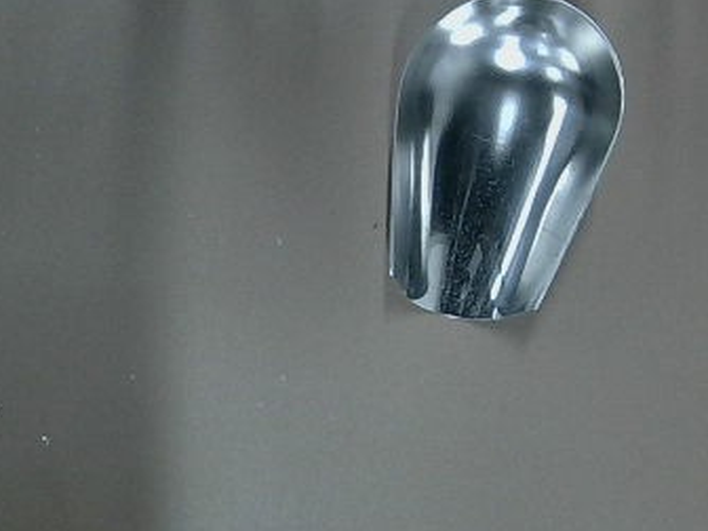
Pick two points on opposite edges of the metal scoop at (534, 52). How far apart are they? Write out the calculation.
Real size ≈ 8.2 cm
Edge pixels: (446, 17), (622, 88)
Apparent size = √((622 − 446)² + (88 − 17)²) = 190 px
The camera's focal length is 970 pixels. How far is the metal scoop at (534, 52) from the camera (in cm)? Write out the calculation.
Distance = focal length × real size ÷ apparent size = 970 × 8.2 ÷ 190 = 41.9 cm
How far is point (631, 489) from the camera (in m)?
0.454
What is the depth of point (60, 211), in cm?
45.7
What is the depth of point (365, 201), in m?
0.459
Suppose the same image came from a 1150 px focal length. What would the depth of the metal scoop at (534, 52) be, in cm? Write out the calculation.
Distance = focal length × real size ÷ apparent size = 1150 × 8.2 ÷ 190 = 49.6 cm
